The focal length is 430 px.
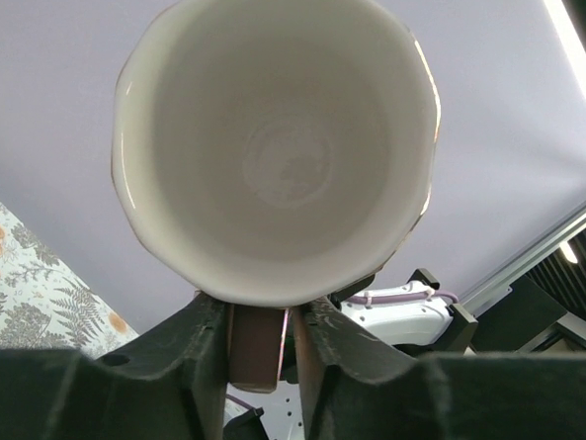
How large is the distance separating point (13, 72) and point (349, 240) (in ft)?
2.521

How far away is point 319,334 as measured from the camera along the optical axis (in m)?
0.088

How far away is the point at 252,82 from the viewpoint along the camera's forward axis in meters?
0.119

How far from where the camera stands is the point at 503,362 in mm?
34

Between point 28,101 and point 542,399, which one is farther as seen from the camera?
point 28,101

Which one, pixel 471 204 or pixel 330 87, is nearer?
pixel 330 87

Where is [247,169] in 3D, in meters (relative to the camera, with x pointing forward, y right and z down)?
(0.124, -0.013, -0.015)

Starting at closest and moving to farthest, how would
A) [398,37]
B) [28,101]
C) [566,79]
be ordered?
[398,37] < [28,101] < [566,79]

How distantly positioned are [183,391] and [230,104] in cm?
8.2

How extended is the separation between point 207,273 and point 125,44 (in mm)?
698

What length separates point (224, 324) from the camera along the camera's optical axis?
108mm

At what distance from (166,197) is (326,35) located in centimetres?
5.9

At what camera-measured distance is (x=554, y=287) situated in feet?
15.059

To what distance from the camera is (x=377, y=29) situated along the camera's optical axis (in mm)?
101

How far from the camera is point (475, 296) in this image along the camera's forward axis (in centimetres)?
93.3

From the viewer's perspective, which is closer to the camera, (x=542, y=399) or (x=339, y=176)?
(x=542, y=399)

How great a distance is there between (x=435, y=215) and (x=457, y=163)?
10.7cm

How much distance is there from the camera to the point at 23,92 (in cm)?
67.4

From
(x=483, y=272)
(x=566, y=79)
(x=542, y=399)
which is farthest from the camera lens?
(x=483, y=272)

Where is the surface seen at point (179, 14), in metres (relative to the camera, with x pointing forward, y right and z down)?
(0.102, -0.028, -0.050)

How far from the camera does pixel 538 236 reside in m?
0.934

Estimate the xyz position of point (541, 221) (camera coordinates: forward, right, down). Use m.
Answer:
(0.923, 0.522, 0.005)

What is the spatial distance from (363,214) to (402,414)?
0.076 metres
